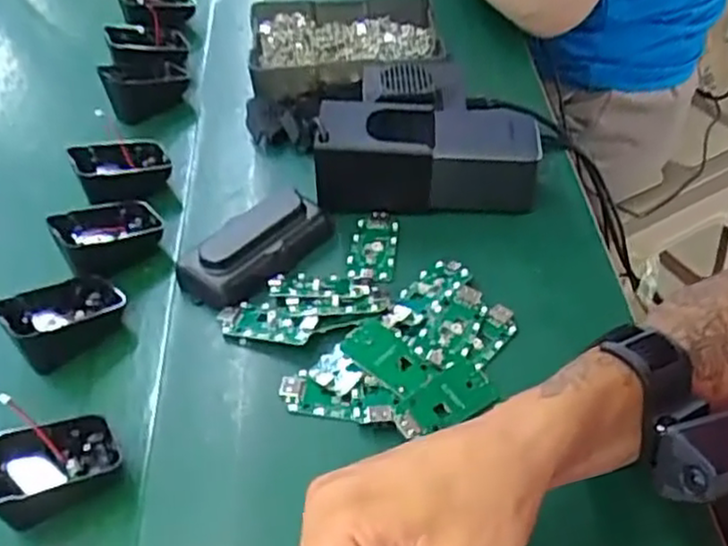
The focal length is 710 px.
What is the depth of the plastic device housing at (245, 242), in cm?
48.2
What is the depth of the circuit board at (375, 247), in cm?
49.7
